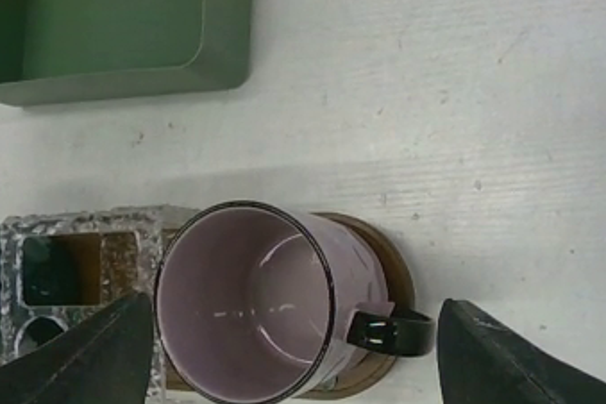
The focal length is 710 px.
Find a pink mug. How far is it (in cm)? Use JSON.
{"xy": [247, 306], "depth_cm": 38.1}
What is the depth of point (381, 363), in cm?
36.2
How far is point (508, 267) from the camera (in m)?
0.368
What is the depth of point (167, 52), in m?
0.467
